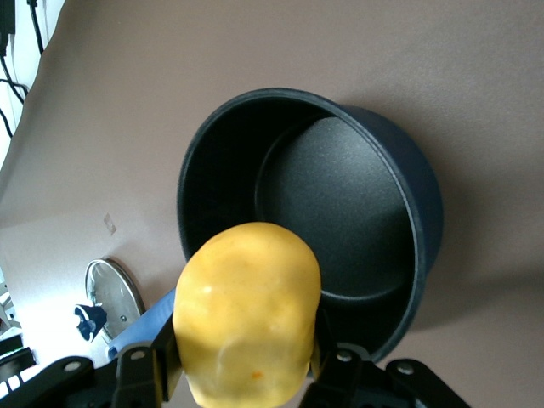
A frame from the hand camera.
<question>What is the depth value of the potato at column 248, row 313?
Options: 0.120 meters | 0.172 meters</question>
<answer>0.120 meters</answer>
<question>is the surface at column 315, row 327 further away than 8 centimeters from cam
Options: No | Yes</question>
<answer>Yes</answer>
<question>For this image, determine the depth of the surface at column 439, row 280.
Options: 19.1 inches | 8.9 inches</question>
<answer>8.9 inches</answer>
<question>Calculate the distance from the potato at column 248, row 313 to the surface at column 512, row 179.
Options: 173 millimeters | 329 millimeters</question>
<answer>173 millimeters</answer>
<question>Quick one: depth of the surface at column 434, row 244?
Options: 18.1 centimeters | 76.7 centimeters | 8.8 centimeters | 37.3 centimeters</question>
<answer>18.1 centimeters</answer>
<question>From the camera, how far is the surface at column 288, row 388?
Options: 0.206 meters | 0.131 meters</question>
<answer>0.131 meters</answer>
